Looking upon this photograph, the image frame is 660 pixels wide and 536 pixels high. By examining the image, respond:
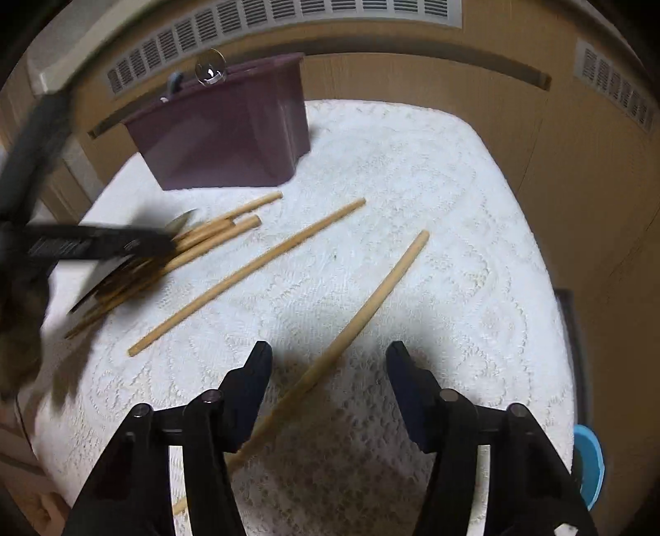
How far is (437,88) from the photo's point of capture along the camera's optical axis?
0.25 meters

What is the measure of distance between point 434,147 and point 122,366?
1.114 ft

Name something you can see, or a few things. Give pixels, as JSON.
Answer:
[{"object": "white lace cloth", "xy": [433, 247]}]

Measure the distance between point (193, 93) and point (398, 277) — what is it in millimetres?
201

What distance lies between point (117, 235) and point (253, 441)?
0.15m

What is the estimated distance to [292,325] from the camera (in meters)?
0.14

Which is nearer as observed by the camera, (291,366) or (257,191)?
(291,366)

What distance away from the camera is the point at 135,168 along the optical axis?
31.4 cm

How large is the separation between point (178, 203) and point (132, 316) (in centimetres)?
12.6

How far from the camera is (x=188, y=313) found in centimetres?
14.7

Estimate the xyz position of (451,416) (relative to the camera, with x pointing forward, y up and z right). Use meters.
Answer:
(0.064, -0.042, 0.038)

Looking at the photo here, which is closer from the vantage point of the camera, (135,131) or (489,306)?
(489,306)

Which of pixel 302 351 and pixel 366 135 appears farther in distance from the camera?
pixel 366 135

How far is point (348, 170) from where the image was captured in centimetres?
20.8

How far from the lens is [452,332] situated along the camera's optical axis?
0.12 meters

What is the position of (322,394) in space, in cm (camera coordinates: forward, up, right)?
(11.5, -5.6, -0.3)

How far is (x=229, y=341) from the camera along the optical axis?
135 millimetres

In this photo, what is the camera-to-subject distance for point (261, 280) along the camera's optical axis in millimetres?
156
